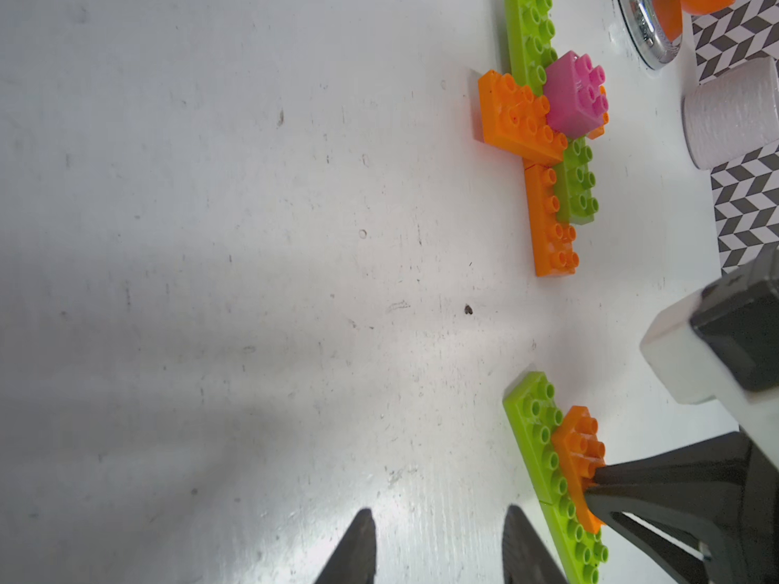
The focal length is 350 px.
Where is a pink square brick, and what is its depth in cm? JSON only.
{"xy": [575, 93], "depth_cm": 20.0}
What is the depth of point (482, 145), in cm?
19.7
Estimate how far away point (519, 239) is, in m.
0.21
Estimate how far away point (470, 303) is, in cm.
18.1
